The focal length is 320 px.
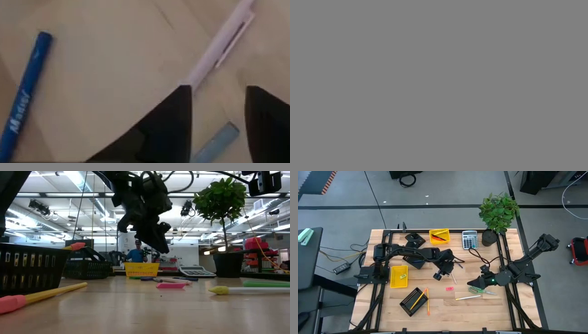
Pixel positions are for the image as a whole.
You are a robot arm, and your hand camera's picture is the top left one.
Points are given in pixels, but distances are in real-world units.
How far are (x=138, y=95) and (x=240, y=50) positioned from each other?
6.4cm

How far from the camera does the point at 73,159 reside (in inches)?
7.66

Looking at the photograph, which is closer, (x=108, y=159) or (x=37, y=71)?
(x=108, y=159)

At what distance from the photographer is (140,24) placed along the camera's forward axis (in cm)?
19.6

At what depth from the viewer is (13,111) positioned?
200 millimetres

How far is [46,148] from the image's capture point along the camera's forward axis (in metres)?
0.199

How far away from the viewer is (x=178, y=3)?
19.3 centimetres

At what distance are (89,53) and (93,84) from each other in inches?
0.75

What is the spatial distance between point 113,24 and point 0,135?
0.092 metres

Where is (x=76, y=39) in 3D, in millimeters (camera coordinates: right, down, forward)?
(-41, -26, 205)

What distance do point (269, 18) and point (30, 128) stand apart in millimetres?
154

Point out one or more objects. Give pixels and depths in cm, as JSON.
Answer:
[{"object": "slim pale-pink pen", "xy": [220, 51], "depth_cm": 18.2}]

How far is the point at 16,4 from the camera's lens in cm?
21.8

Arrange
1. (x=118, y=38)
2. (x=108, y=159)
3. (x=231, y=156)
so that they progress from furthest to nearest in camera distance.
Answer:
1. (x=118, y=38)
2. (x=231, y=156)
3. (x=108, y=159)

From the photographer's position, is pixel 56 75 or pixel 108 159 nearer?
pixel 108 159

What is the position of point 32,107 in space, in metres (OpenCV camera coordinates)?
(-0.065, 0.014, 0.205)

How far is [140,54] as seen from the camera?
193mm

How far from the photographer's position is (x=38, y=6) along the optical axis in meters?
0.215
